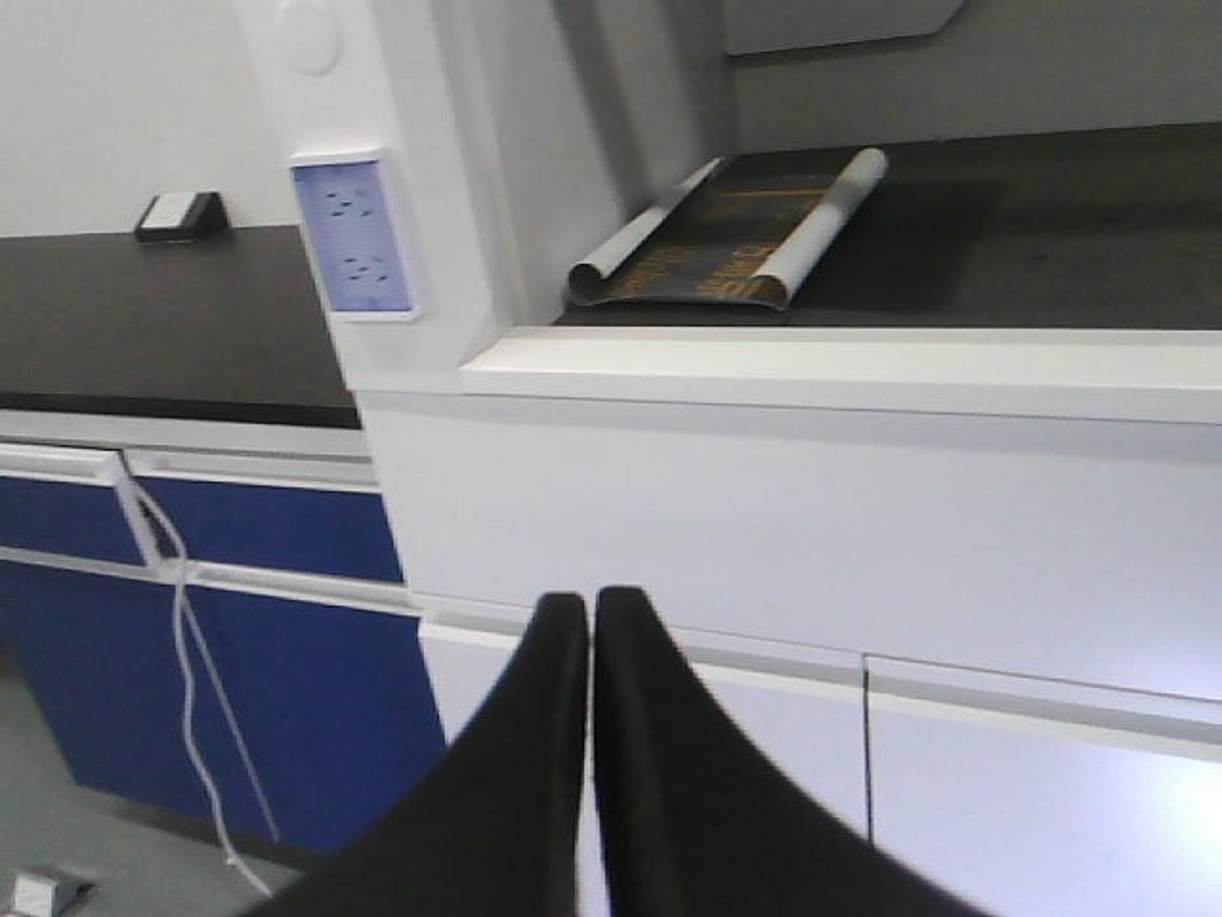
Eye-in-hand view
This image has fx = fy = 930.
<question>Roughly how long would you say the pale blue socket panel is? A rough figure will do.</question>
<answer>Best guess, 9 cm.</answer>
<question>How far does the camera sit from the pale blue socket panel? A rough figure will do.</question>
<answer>Around 58 cm.</answer>
